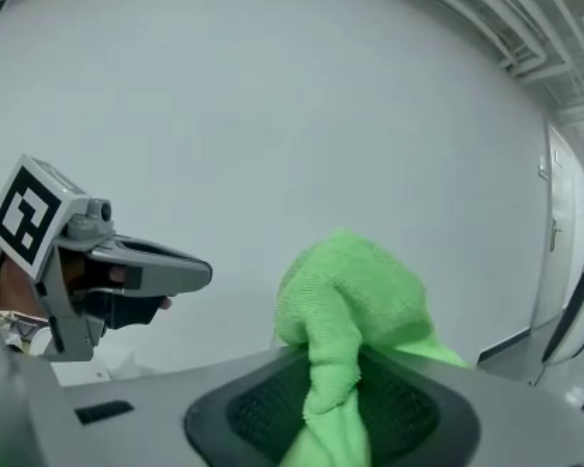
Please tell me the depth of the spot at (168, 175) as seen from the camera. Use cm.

64.6 cm.

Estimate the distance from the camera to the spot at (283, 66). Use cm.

67.7 cm.

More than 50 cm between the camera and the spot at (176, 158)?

Yep.

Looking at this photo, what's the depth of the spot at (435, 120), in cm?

77.9 cm.

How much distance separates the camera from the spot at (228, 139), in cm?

66.8 cm.

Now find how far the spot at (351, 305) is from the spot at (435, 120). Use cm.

108.6 cm.

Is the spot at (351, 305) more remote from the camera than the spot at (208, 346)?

Nope.

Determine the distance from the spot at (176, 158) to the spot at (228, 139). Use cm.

17.6 cm.

